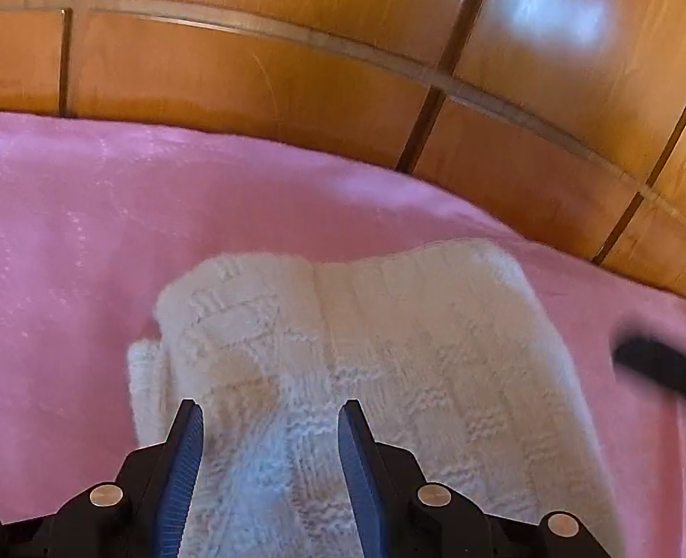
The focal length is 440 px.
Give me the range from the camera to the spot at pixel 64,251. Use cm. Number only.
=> 25.5
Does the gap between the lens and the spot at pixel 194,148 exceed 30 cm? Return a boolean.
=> True
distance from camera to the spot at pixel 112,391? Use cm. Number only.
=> 20.3
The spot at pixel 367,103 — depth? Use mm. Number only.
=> 437
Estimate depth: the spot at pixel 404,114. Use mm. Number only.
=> 450
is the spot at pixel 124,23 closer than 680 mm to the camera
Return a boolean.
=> True
